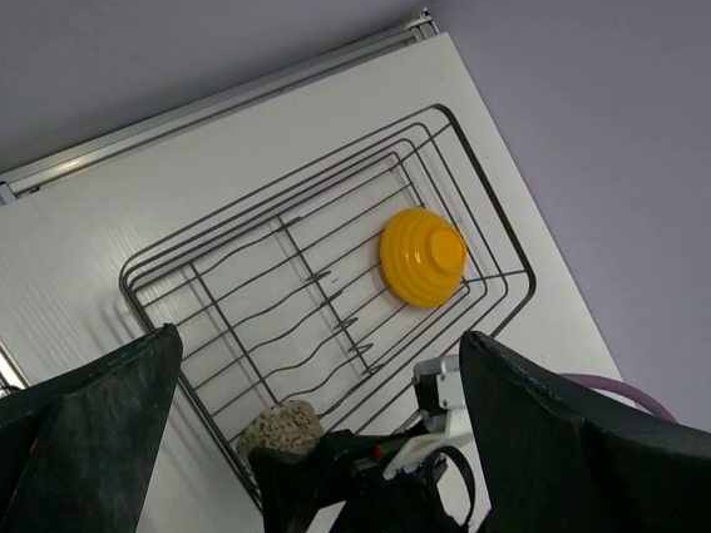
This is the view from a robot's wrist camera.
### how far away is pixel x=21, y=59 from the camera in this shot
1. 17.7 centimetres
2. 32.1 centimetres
2

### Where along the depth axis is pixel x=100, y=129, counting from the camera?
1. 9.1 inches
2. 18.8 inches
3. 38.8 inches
2

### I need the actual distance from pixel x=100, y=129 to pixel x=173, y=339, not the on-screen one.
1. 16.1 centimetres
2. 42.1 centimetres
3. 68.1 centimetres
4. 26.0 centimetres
2

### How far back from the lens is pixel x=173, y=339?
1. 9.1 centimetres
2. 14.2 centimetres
2

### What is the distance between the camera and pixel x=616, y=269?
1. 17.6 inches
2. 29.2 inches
2

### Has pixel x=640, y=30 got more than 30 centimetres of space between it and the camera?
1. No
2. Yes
2

